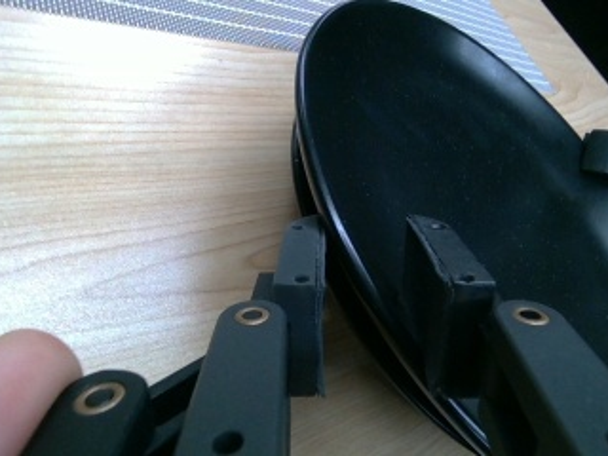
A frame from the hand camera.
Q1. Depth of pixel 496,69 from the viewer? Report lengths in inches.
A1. About 8.4 inches.

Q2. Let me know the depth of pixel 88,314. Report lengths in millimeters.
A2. About 119 millimeters.

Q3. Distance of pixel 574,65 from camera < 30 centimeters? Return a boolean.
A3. False

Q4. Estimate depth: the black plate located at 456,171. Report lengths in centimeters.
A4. About 19.3 centimeters.

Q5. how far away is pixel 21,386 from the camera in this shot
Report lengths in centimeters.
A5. About 5.5 centimeters.

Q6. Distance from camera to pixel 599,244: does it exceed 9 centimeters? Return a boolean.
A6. True

